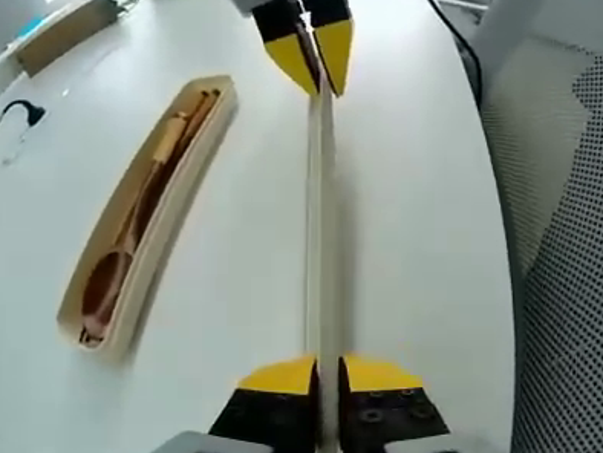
Prompt: The open wooden cutlery case at (150,211) is how far from the white table at (426,204)?
Response: 178 millimeters

Prompt: How much extra distance from the camera does the open wooden cutlery case at (150,211) have compared with the surface at (591,340)?
Response: 107 millimeters

Prompt: Could you work out the distance between the surface at (591,340) and the surface at (559,377)?
Response: 25 millimeters

Prompt: What's the z-distance of the surface at (559,377) from the camera?
Response: 107 millimeters

